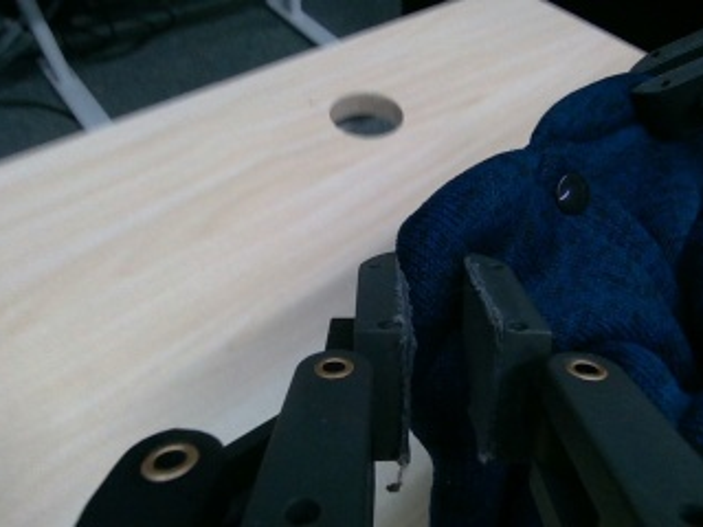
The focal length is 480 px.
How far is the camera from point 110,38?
1.578 metres

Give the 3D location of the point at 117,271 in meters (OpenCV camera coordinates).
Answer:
(-0.114, 0.004, 0.244)

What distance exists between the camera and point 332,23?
172.5 cm

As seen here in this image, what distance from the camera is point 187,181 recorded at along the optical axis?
282mm

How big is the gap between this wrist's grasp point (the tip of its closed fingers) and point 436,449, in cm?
3.4

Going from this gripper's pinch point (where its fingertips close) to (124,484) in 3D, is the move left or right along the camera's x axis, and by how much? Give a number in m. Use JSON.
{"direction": "left", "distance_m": 0.044}

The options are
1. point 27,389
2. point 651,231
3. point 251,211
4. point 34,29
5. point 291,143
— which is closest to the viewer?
point 651,231

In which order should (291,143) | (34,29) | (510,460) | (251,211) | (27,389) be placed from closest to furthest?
(510,460)
(27,389)
(251,211)
(291,143)
(34,29)

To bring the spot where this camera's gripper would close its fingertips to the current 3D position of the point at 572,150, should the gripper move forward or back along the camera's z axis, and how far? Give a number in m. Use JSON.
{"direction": "forward", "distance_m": 0.023}

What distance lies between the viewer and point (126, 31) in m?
1.604

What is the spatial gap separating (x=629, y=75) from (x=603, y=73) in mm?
245

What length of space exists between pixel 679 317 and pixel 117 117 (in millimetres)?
1508

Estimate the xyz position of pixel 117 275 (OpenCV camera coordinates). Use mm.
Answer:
(-114, 6, 242)

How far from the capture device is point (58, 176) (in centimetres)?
28.2

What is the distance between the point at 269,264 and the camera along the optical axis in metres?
0.248

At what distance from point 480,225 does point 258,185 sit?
0.672 ft

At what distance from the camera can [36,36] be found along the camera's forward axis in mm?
1288

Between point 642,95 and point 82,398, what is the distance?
0.241 meters

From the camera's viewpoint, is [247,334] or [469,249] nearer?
[469,249]

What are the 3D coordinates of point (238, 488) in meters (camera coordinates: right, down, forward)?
(-0.015, 0.030, 0.064)

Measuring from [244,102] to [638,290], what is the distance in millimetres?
287

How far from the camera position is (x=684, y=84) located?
0.144 metres

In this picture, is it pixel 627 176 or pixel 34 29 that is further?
pixel 34 29

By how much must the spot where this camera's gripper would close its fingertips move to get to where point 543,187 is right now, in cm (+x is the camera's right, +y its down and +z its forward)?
(2.8, -2.6, 0.0)

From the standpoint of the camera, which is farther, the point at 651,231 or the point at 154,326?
the point at 154,326

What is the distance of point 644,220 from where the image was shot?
13.3cm

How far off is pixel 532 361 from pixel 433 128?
0.883ft
